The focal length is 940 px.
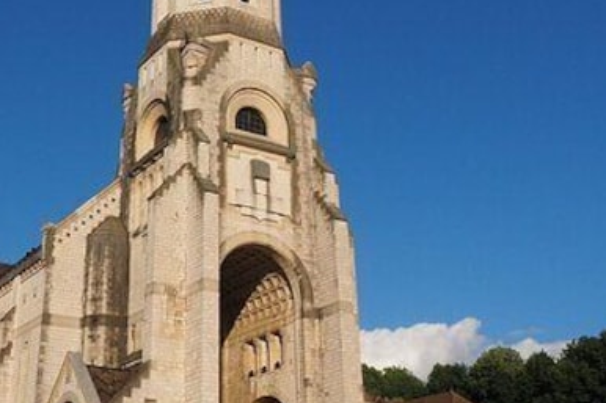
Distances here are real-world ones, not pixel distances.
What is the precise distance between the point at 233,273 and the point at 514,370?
154ft

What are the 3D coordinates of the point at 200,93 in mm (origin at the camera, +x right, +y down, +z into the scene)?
(-3942, -4140, 35423)

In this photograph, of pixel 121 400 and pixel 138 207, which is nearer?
pixel 121 400

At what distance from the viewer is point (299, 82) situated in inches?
1542

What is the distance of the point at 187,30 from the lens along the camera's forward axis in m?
38.4

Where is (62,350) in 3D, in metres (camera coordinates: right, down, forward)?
(-8.79, 5.41, 34.05)

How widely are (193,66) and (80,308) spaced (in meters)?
10.1

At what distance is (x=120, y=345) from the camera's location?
3431 centimetres

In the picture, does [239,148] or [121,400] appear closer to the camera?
[121,400]

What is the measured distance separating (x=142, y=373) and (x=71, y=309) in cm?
573

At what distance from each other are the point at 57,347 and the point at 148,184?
6.89m

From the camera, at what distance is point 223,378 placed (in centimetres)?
3874

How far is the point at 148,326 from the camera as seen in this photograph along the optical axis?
31469mm

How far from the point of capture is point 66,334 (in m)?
34.4

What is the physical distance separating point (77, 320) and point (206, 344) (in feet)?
21.2

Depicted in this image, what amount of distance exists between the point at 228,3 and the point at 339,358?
1550 cm

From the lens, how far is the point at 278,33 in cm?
4027

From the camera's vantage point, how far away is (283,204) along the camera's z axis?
119ft

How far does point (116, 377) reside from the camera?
31.7m

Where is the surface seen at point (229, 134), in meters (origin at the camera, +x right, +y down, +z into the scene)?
(-2.81, -2.59, 35.64)
